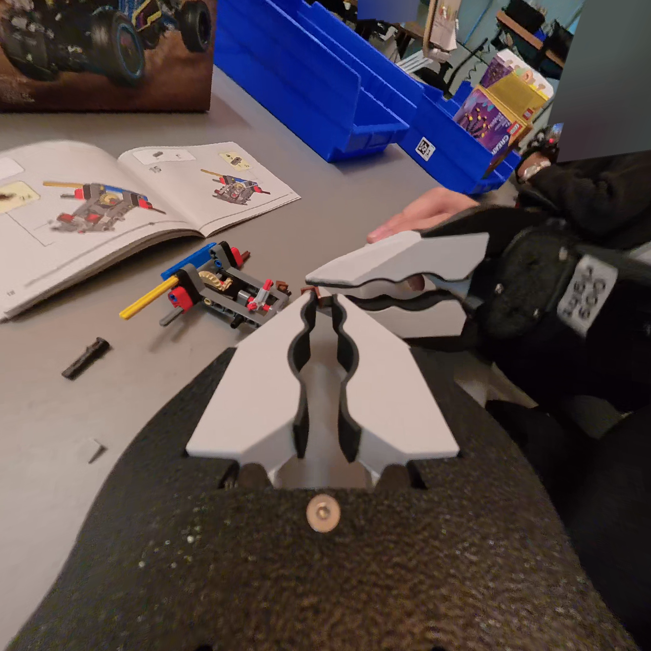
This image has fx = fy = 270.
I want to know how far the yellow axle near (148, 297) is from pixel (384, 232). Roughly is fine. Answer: About 157 millimetres.
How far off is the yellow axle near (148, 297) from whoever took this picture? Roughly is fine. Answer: Roughly 148 millimetres.
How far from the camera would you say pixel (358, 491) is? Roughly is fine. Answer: It's 53 millimetres away.
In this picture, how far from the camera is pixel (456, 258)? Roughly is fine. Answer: Somewhere near 152 millimetres.
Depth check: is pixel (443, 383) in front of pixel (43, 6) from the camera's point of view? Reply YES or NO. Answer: YES
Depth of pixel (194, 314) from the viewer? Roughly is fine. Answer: It's roughly 186 millimetres from the lens.
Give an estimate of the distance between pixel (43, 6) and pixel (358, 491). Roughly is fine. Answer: Around 348 millimetres.
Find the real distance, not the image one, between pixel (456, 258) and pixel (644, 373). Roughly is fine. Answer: Close to 94 millimetres.
